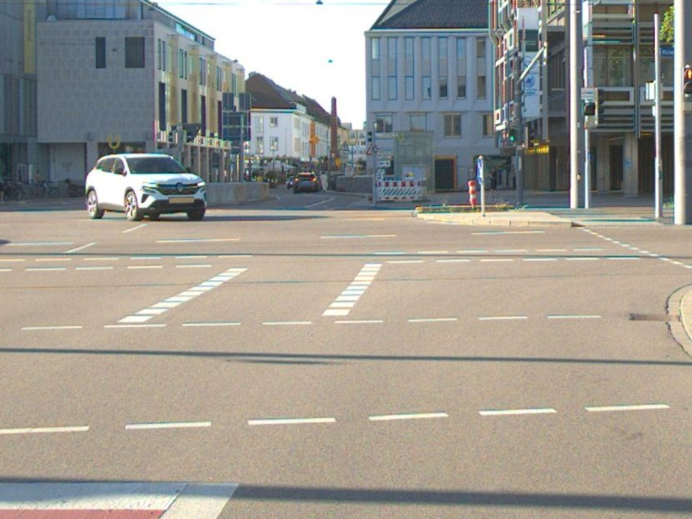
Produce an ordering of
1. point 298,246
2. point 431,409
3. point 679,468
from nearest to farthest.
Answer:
1. point 679,468
2. point 431,409
3. point 298,246

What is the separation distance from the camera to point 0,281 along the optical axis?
715 inches

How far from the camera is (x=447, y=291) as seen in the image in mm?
15882

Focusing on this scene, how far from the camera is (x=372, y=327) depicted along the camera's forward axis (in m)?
12.7

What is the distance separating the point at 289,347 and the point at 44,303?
4.68m

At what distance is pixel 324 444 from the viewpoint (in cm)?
762

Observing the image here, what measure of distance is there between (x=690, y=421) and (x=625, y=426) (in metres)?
0.40

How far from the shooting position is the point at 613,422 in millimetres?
8018

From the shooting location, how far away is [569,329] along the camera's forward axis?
481 inches

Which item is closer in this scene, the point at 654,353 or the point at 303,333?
the point at 654,353

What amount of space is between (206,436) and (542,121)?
62.1 m

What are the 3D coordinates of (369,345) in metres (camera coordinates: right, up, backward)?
(0.20, -0.67, -11.34)

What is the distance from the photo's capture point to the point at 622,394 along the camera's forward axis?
9.02 meters

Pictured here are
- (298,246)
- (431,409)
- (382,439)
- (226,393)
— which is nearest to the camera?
(382,439)

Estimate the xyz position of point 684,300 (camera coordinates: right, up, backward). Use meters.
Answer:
(3.70, -0.44, -14.69)

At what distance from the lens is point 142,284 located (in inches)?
699

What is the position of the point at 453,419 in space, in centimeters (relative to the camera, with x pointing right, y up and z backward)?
(64, -90, -814)

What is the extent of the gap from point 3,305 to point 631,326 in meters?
6.74

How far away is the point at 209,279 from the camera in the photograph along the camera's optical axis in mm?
18048

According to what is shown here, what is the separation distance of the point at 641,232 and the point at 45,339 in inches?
651

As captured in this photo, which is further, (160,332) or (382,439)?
(160,332)

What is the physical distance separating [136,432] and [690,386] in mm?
3695

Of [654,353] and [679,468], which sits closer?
[679,468]
